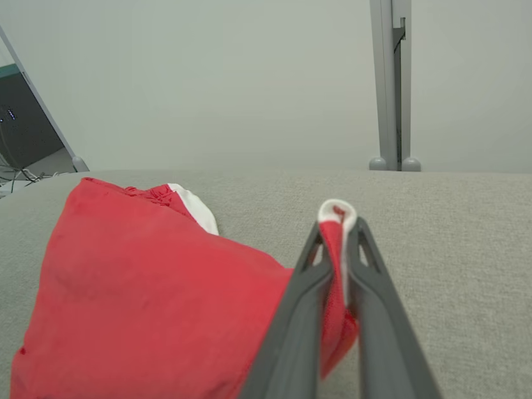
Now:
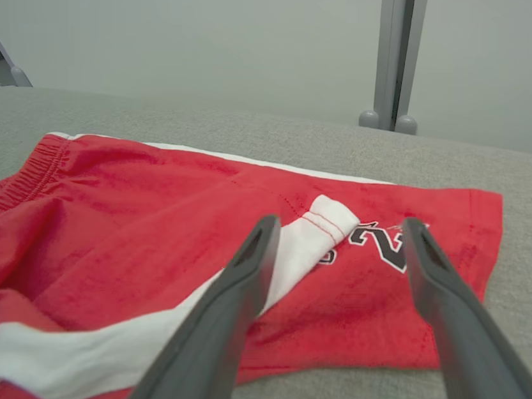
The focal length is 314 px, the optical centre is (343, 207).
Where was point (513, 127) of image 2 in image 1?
[506, 155]
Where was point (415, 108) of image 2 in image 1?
[418, 152]
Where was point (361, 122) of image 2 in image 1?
[371, 167]
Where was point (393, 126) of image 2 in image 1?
[399, 167]
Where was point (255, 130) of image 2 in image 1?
[285, 182]
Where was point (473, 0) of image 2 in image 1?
[450, 59]
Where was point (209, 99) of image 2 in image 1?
[241, 165]
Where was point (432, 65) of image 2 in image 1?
[425, 114]
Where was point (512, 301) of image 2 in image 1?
[484, 276]
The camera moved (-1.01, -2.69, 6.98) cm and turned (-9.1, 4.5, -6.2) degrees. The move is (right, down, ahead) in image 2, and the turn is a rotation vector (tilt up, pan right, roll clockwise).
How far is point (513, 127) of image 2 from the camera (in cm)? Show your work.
Same point in image 1: (506, 155)
Lens distortion: small
Without the rotation = (506, 155) rotated by (9.1, -4.5, 6.2) degrees = (488, 122)
Shift in x = 488 - 513 = -25 px
Pixels from centre = 488 - 343 = 145 px
Depth = (focal length * move right - pixels from centre * move ahead) / shift = (314 * (-1.01) - 145 * 6.98) / (-25) = (-317.14 - 1012.1) / (-25) = -1329.24 / (-25) = 53.2 cm
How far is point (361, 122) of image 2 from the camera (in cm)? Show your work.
Same point in image 1: (371, 167)
Lens distortion: small
Without the rotation = (371, 167) rotated by (9.1, -4.5, 6.2) degrees = (354, 117)
Shift in x = 354 - 361 = -7 px, too small to triangulate
Depth by eye ~ 59.9 cm
